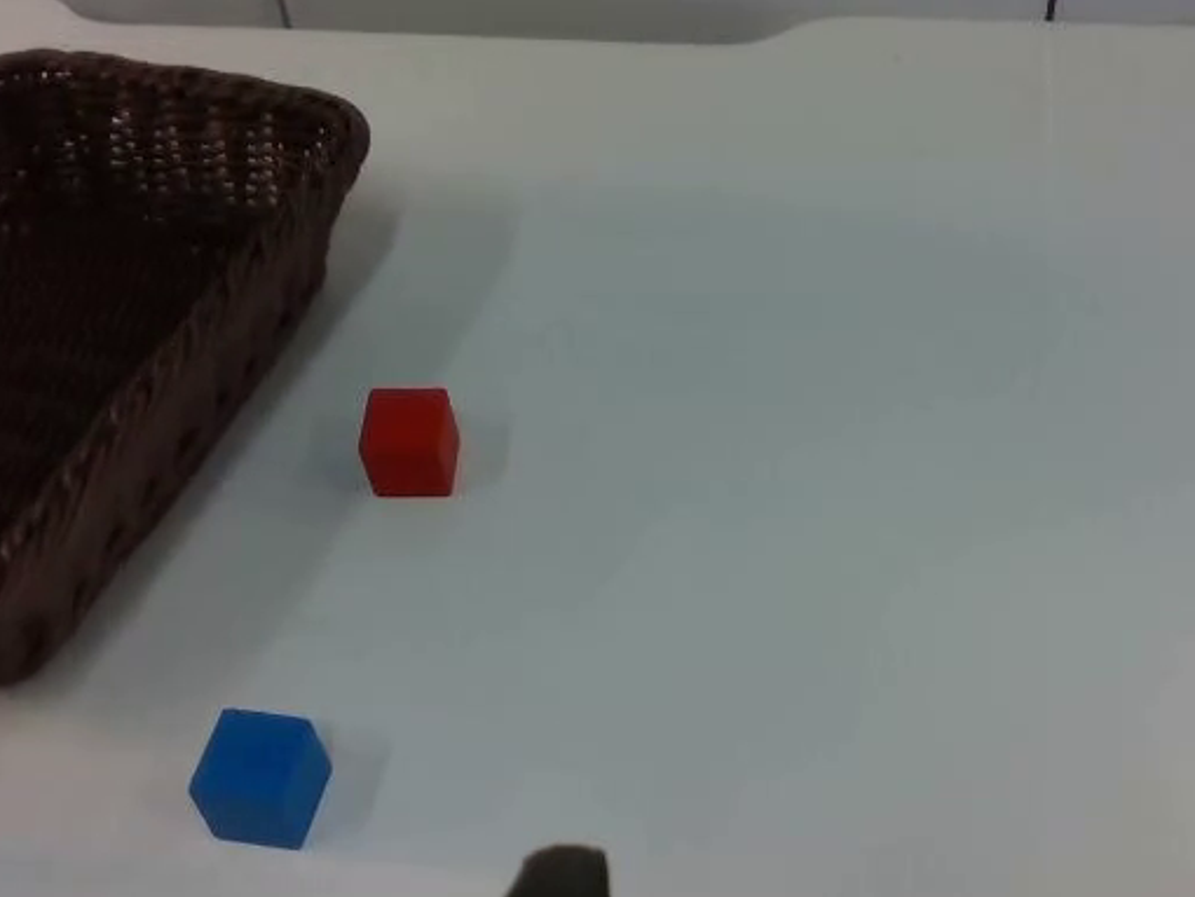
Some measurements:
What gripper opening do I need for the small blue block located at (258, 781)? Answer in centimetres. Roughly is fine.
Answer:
4 cm.
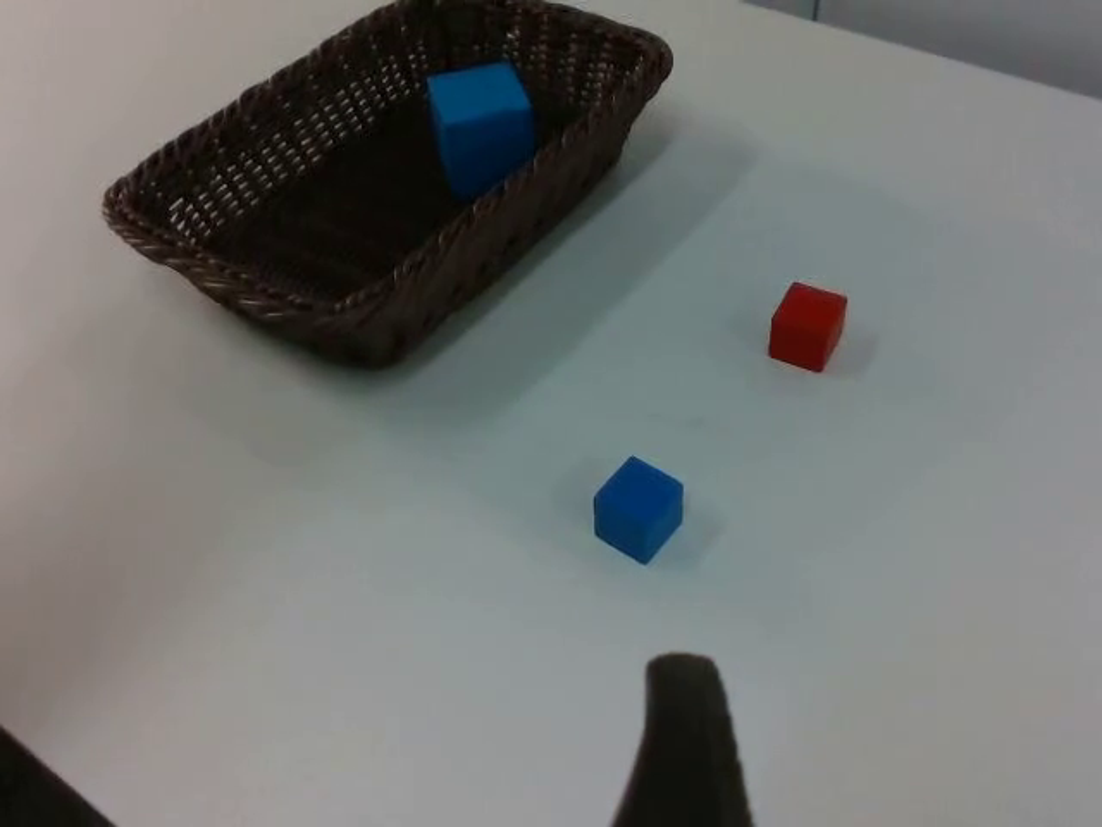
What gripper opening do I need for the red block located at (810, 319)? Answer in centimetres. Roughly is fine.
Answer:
3 cm.
